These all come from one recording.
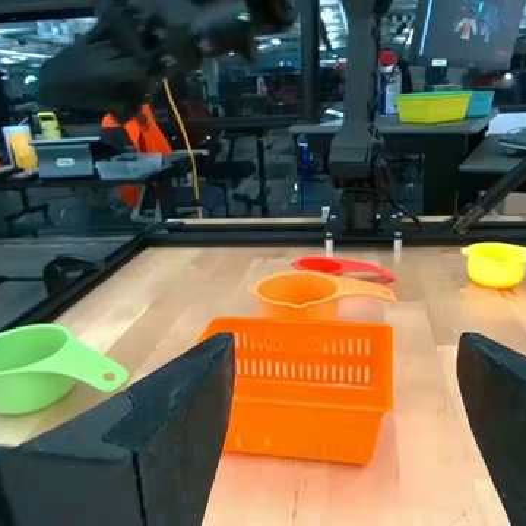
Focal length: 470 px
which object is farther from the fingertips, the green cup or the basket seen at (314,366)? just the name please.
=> the green cup
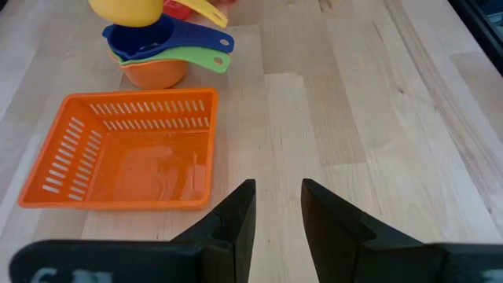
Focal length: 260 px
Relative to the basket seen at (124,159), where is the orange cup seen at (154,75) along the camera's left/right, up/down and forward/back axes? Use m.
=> 0.025 meters right, 0.097 meters up and 0.018 meters forward
